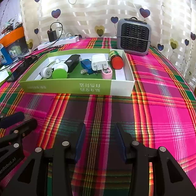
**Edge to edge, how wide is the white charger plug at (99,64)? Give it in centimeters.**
roughly 3.1 centimeters

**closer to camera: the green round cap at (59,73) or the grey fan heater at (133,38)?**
the green round cap

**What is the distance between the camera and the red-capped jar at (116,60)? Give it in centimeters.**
The camera is 19.7 centimeters from the red-capped jar at (116,60).

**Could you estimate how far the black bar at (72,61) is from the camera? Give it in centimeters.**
20.6 centimeters from the camera.

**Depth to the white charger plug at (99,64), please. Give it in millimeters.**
Estimated at 174 millimeters.

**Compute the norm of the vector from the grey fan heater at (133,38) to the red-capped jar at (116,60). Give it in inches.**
Roughly 5.5 inches in a straight line.

